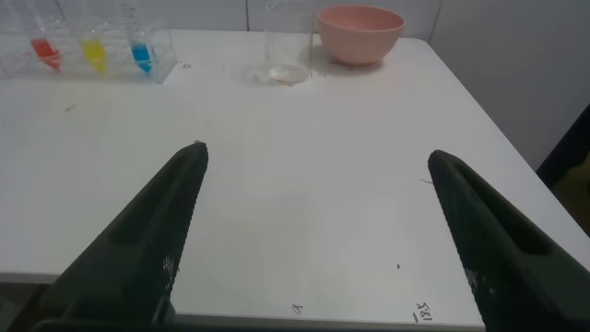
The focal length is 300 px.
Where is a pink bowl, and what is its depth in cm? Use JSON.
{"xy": [359, 22], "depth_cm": 56.9}
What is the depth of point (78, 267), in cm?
6.8
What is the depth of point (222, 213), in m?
0.277
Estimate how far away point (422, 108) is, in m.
0.429
